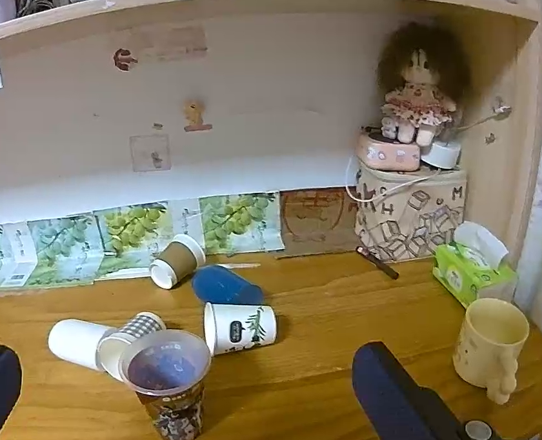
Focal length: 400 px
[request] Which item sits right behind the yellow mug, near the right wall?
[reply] The green tissue pack
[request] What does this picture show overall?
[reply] A wooden desk with several cups standing or lying on it, a tissue pack, a yellow mug and a doll in the back corner, with dark gripper parts at the bottom edge.
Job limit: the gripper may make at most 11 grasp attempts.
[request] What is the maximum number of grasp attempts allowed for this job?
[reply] 11 attempts
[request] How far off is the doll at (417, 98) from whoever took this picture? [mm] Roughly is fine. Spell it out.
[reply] six hundred forty-three millimetres
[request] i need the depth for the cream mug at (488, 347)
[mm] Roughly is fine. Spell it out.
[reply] four hundred millimetres
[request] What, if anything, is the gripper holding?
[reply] Nothing
